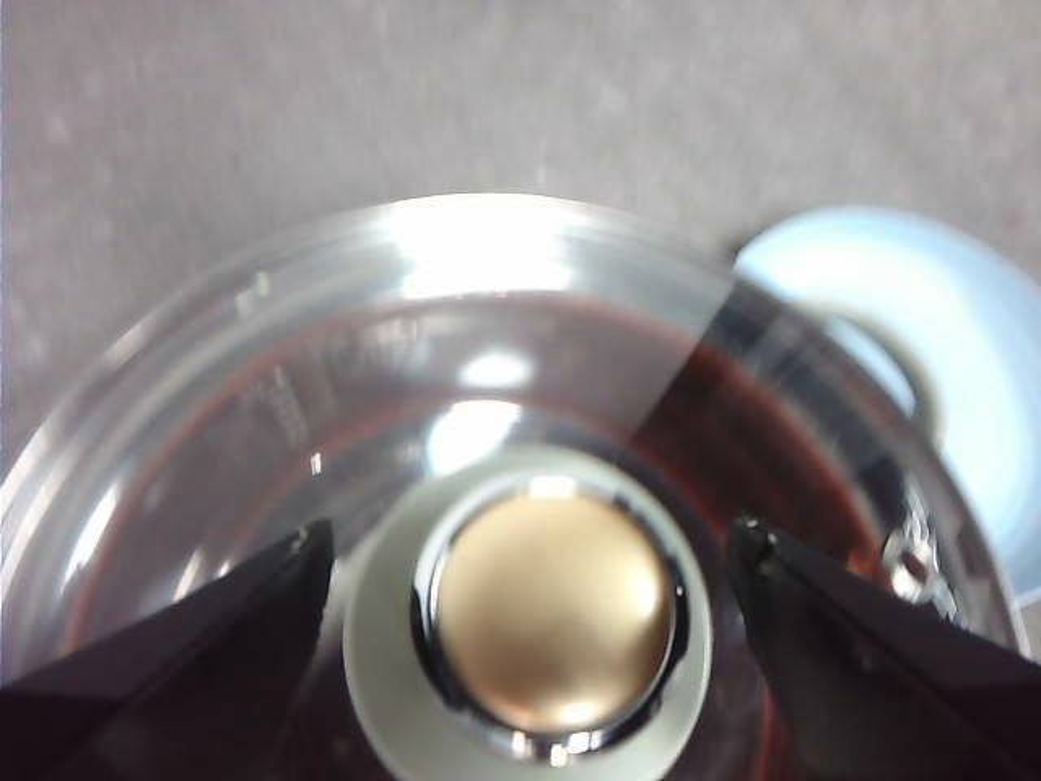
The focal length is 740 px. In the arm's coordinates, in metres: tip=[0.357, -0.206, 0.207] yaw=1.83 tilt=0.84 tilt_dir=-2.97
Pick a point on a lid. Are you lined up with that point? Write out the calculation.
Lid: at (623, 422)
Spot straight below the gripper: (538, 569)
Offset right in the picture ≈ 0.040 m
Offset up in the picture ≈ 0.076 m
Picture right, in the arm's axes = (cos(yaw), sin(yaw)) = (cos(1.83), sin(1.83)) = (-0.256, 0.967)
Picture up, in the arm's axes = (-sin(yaw), cos(yaw)) = (-0.967, -0.256)
Move = offset right × picture right + offset up × picture up = 0.040 × (-0.256, 0.967) + 0.076 × (-0.967, -0.256) = (-0.084, 0.019) m
New position = tip + move = (0.357, -0.206) + (-0.084, 0.019) = (0.273, -0.187) m
Length of the move = √((-0.084)² + 0.019²) = 0.086 m
Lined up (within 0.02 m)? 0.086 ≥ 0.02, so no
